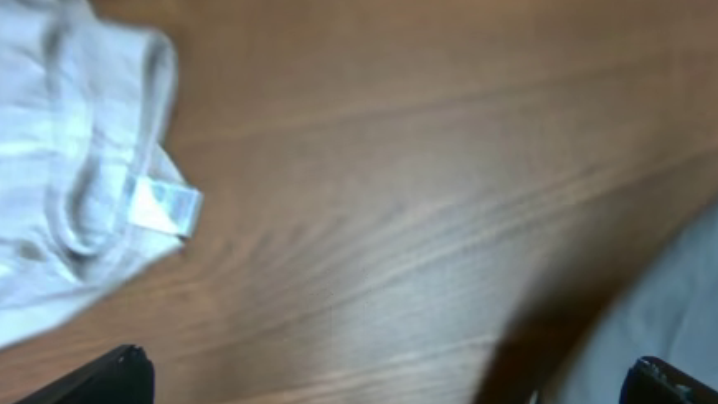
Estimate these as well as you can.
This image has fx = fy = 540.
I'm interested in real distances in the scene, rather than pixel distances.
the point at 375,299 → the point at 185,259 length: 15.5cm
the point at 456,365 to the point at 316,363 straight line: 10.9cm
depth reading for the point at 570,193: 46.4cm
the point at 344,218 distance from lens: 45.2cm
